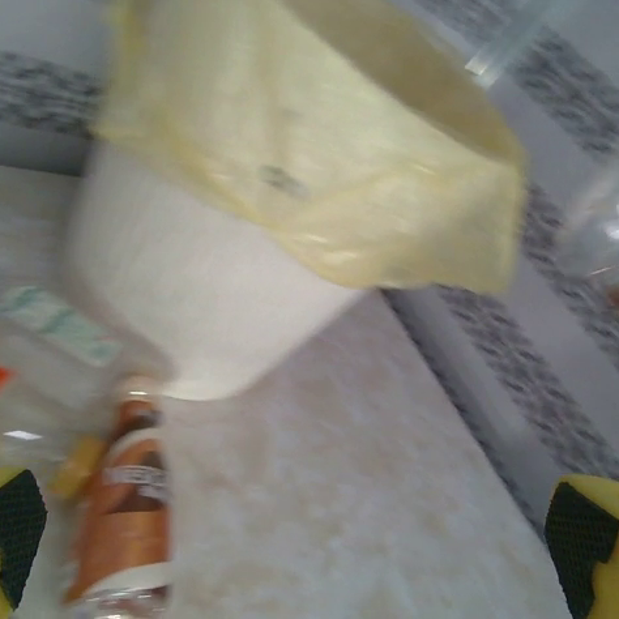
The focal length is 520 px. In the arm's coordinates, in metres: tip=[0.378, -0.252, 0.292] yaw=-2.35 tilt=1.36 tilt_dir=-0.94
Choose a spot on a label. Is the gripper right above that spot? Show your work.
Label: pixel (29, 306)
Spot straight below the gripper: below the picture
Offset right in the picture ≈ -0.066 m
Offset up in the picture ≈ 0.208 m
Picture right, in the arm's axes = (cos(yaw), sin(yaw)) = (cos(-2.35), sin(-2.35)) = (-0.703, -0.711)
Picture up, in the arm's axes = (-sin(yaw), cos(yaw)) = (0.711, -0.703)
Move = offset right × picture right + offset up × picture up = -0.066 × (-0.703, -0.711) + 0.208 × (0.711, -0.703) = (0.194, -0.099) m
New position = tip + move = (0.378, -0.252) + (0.194, -0.099) = (0.572, -0.351) m
Distance to move = √(0.194² + (-0.099)²) = 0.218 m
Lined up (within 0.02 m)? 0.218 ≥ 0.02, so no
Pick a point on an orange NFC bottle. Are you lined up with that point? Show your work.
Orange NFC bottle: pixel (122, 547)
Spot straight below the gripper: below the picture
Offset right in the picture ≈ 0.035 m
Offset up in the picture ≈ 0.075 m
Picture right, in the arm's axes = (cos(yaw), sin(yaw)) = (cos(-2.35), sin(-2.35)) = (-0.703, -0.711)
Picture up, in the arm's axes = (-sin(yaw), cos(yaw)) = (0.711, -0.703)
Move = offset right × picture right + offset up × picture up = 0.035 × (-0.703, -0.711) + 0.075 × (0.711, -0.703) = (0.029, -0.078) m
New position = tip + move = (0.378, -0.252) + (0.029, -0.078) = (0.407, -0.330) m
Distance to move = √(0.029² + (-0.078)²) = 0.083 m
Lined up (within 0.02 m)? 0.083 ≥ 0.02, so no
